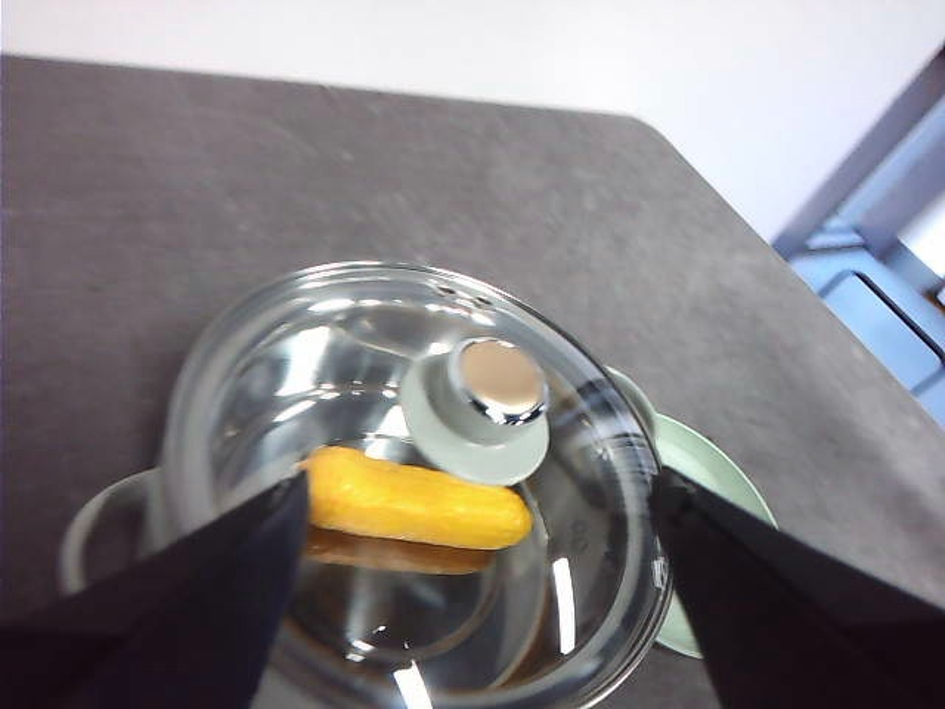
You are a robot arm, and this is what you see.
The green knob near <477, 408> — how far ahead of the fingertips along the approach axis in centimeters?
Roughly 12.3 cm

L/R offset to the green knob near <477, 408> from the tips in centimeters?
Left: 0.2 cm

